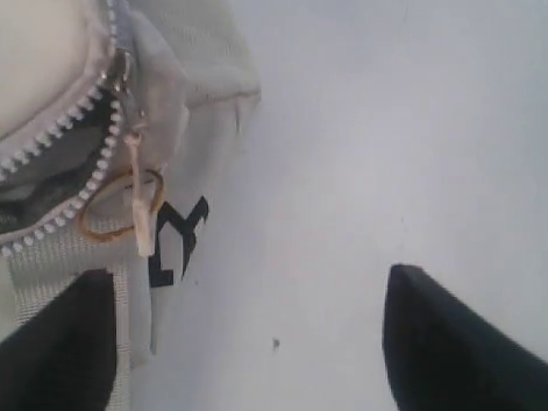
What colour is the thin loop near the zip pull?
The thin loop is brown.
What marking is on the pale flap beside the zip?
Dark, bold lettering
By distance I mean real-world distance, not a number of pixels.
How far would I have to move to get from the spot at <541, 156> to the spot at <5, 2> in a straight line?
About 14.5 inches.
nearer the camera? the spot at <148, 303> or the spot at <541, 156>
The spot at <148, 303>.
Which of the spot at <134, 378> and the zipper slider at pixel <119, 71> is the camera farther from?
The spot at <134, 378>.
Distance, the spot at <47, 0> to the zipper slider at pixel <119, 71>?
About 1.0 inches.
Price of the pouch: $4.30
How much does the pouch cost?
The pouch costs $4.30.
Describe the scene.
A pale bag or pouch with an open zip lies at the left on a plain, light surface. A pull tab and a thin brown loop hang by the zip, next to a pale flap with dark lettering. Two dark, blurry gripper fingers reach in from the bottom corners.
